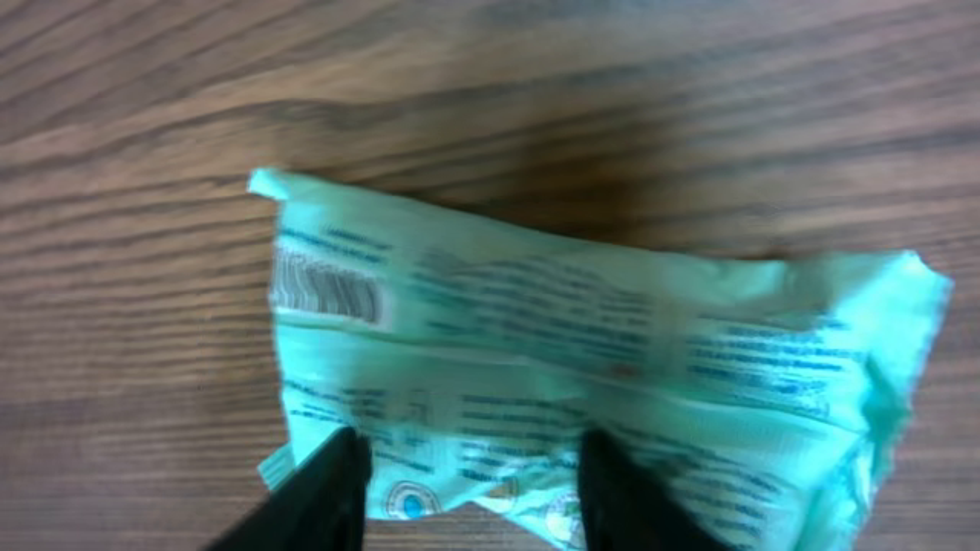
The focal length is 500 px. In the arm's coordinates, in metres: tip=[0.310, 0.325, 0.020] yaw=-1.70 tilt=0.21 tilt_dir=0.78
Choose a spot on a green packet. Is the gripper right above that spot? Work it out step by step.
Green packet: pixel (484, 335)
Going straight down, the gripper lands at: (491, 432)
Offset right in the image ≈ -0.003 m
Offset up in the image ≈ 0.018 m
Image right, in the arm's axes = (cos(yaw), sin(yaw)) = (cos(-1.70), sin(-1.70)) = (-0.129, -0.992)
Image up, in the arm's axes = (-sin(yaw), cos(yaw)) = (0.992, -0.129)
Move = offset right * image right + offset up * image up = -0.003 * (-0.129, -0.992) + 0.018 * (0.992, -0.129) = (0.018, 0.001) m
Target = tip + move = (0.310, 0.325) + (0.018, 0.001) = (0.328, 0.326) m
Distance to move = sqrt(0.018^2 + 0.001^2) = 0.018 m
Lined up (within 0.02 m)? 0.018 < 0.02, so yes
